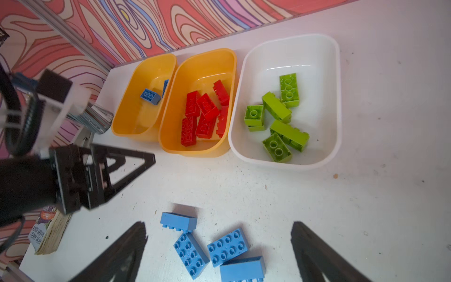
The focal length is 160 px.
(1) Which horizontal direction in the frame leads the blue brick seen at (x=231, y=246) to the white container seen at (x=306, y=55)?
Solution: right
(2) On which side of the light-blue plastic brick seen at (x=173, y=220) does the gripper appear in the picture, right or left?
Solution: right
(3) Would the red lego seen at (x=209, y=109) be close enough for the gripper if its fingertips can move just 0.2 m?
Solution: no
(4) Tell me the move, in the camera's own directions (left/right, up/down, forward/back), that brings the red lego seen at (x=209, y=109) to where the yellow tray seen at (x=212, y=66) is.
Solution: right: 0.004 m, up: 0.120 m, forward: 0.079 m
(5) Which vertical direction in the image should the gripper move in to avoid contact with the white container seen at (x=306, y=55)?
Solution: down
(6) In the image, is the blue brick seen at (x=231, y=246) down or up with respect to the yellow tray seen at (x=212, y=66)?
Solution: down
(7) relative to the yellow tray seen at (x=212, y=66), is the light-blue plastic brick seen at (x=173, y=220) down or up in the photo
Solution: down
